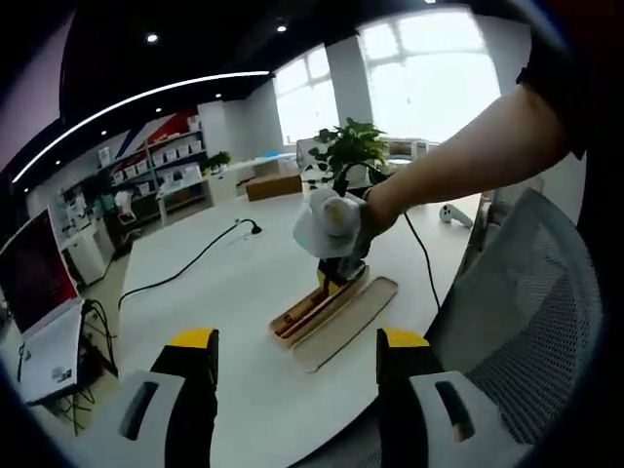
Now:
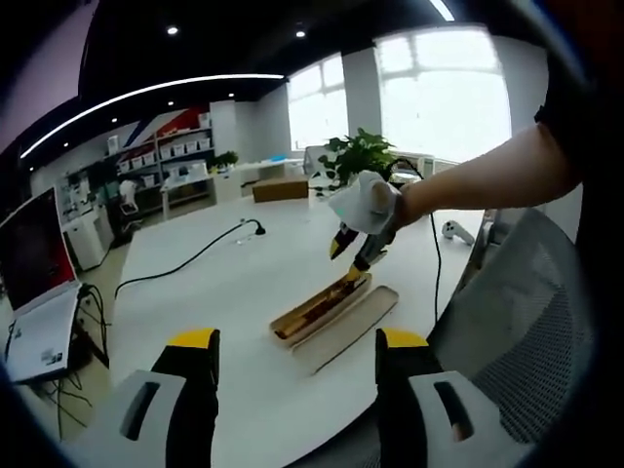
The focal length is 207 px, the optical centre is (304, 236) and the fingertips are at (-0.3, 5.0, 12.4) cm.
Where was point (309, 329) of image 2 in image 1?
[309, 326]
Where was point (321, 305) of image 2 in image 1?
[319, 301]
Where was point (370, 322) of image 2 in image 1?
[370, 315]
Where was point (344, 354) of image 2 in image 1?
[345, 349]
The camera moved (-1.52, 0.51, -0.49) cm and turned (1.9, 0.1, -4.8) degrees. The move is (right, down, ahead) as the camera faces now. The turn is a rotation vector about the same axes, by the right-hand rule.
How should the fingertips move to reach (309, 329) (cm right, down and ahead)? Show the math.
Match in image 1: (309, 326)
Lens distortion: small
Corrected for the turn = (309, 326) rotated by (-1.9, -0.1, 4.8) degrees = (301, 334)
Disparity in x = 301 − 309 = -8 px, too small to triangulate
Estimated depth ≈ 32.9 cm
Right of the camera ≈ 0.9 cm
Down from the camera ≈ 15.8 cm
Offset = (right, down, depth) − fingertips = (0.9, 15.8, 32.9) − (-0.3, 5.0, 12.4) = (1.2, 10.8, 20.5) cm
Between the fingers? no
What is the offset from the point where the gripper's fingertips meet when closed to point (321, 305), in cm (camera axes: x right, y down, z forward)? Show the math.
Match in image 1: (319, 301)
Lens distortion: small
Corrected for the turn = (319, 301) rotated by (-1.9, -0.1, 4.8) degrees = (313, 310)
Disparity in x = 313 − 321 = -8 px, too small to triangulate
Estimated depth ≈ 37.7 cm
Right of the camera ≈ 3.2 cm
Down from the camera ≈ 13.1 cm
Offset = (right, down, depth) − fingertips = (3.2, 13.1, 37.7) − (-0.3, 5.0, 12.4) = (3.5, 8.1, 25.3) cm
Between the fingers? no
